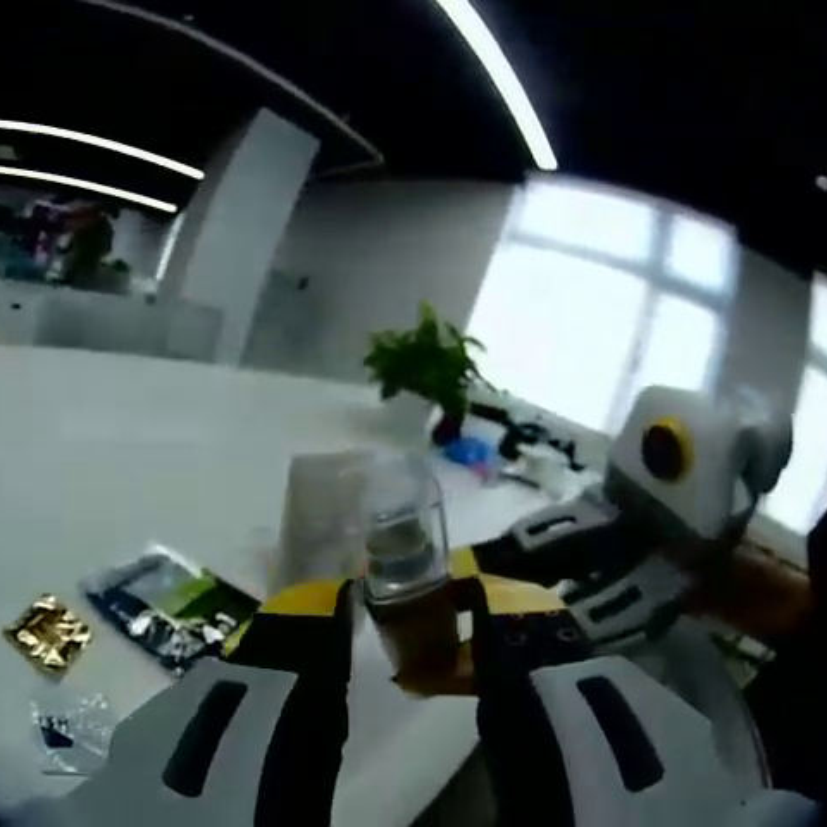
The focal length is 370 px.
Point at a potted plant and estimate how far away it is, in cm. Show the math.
Position in the image: (426, 360)
Endpoints: (384, 331), (467, 401)
Size in the image = sqrt((467 - 384)**2 + (401 - 331)**2) = 109 px
Physical size ~ 32.7 cm
Distance = focal length * physical size / size in the image = 370 * 32.7 / 109 = 111.0 cm
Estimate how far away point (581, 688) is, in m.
0.051
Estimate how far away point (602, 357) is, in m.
2.043
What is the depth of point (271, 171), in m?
2.175
